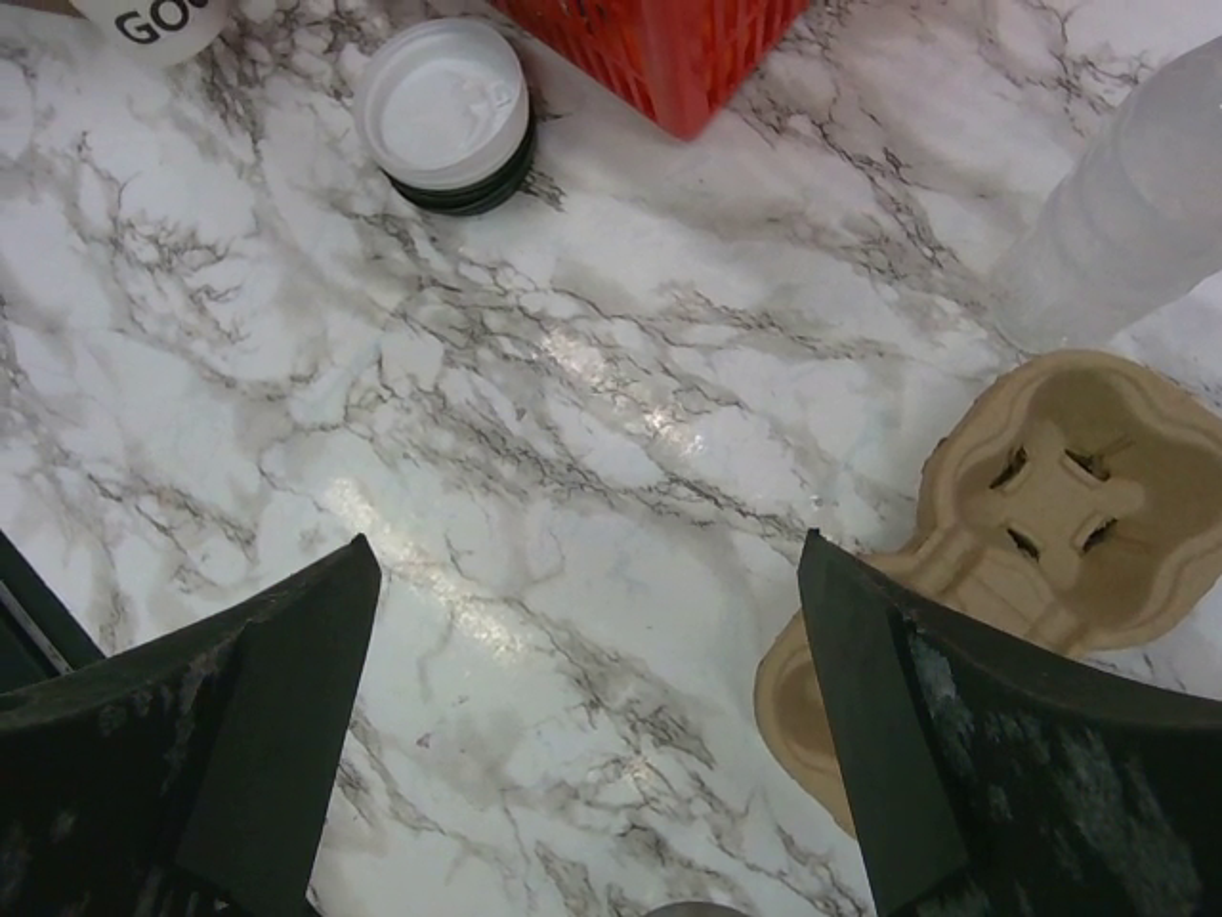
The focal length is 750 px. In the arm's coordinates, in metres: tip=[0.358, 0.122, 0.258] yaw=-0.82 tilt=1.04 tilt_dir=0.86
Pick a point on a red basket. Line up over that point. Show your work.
Red basket: at (676, 58)
Spot straight below the gripper: (690, 574)
Gap right in the image ≈ 0.008 m
Gap up in the image ≈ 0.220 m
Image right, in the arm's axes = (cos(yaw), sin(yaw)) = (cos(-0.82), sin(-0.82)) = (0.682, -0.731)
Image up, in the arm's axes = (-sin(yaw), cos(yaw)) = (0.731, 0.682)
Move = gap right * image right + gap up * image up = 0.008 * (0.682, -0.731) + 0.220 * (0.731, 0.682) = (0.166, 0.144) m
New position = tip + move = (0.358, 0.122) + (0.166, 0.144) = (0.524, 0.266) m
Length of the move = sqrt(0.166^2 + 0.144^2) = 0.220 m
Lined up to begin with (within 0.02 m)? 0.220 >= 0.02, so no
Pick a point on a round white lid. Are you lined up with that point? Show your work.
Round white lid: at (443, 100)
Spot straight below the gripper: (690, 574)
Gap right in the image ≈ -0.123 m
Gap up in the image ≈ 0.253 m
Image right, in the arm's axes = (cos(yaw), sin(yaw)) = (cos(-0.82), sin(-0.82)) = (0.682, -0.731)
Image up, in the arm's axes = (-sin(yaw), cos(yaw)) = (0.731, 0.682)
Move = gap right * image right + gap up * image up = -0.123 * (0.682, -0.731) + 0.253 * (0.731, 0.682) = (0.101, 0.262) m
New position = tip + move = (0.358, 0.122) + (0.101, 0.262) = (0.459, 0.384) m
Length of the move = sqrt(0.101^2 + 0.262^2) = 0.281 m
Lined up (within 0.02 m)? 0.281 >= 0.02, so no
